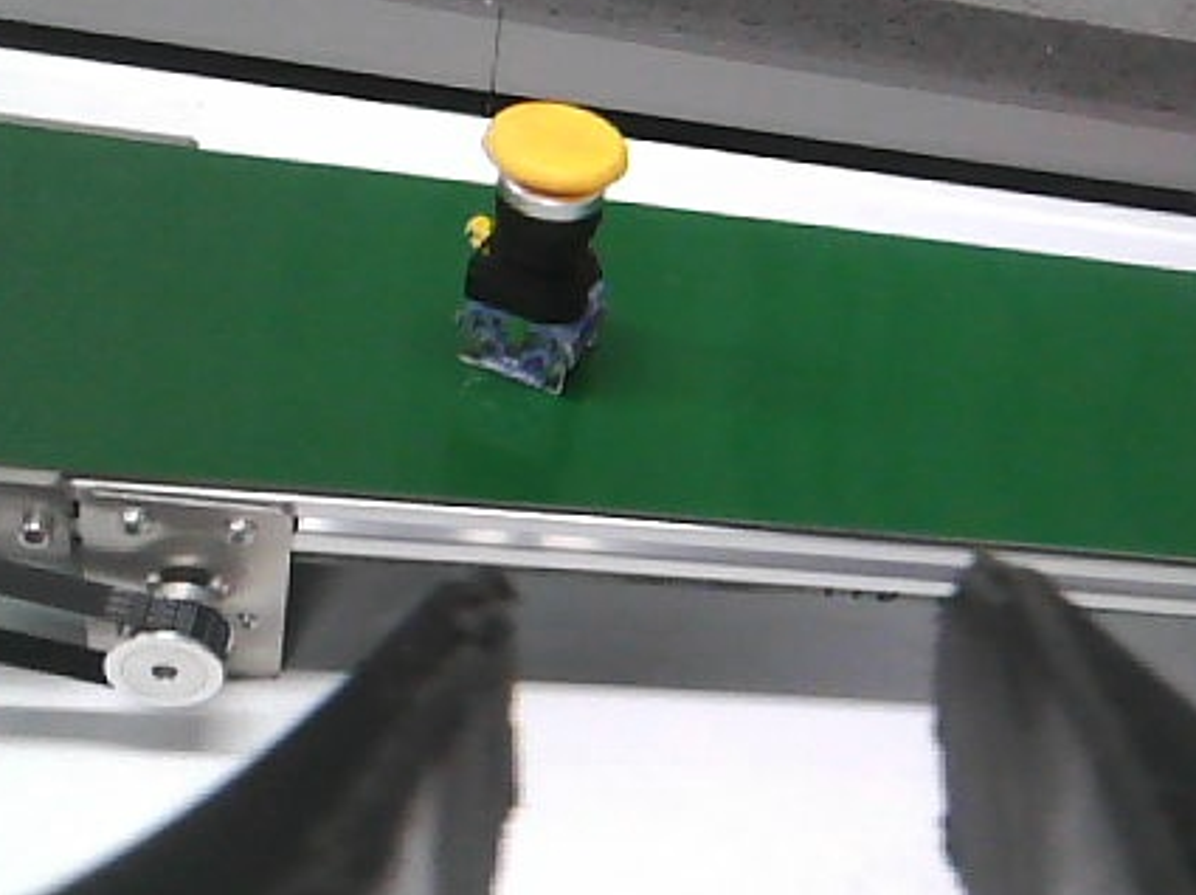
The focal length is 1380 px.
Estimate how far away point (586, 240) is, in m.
0.370
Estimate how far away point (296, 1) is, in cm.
59.7
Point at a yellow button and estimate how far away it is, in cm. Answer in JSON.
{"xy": [561, 150], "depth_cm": 35.3}
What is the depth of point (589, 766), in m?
0.383
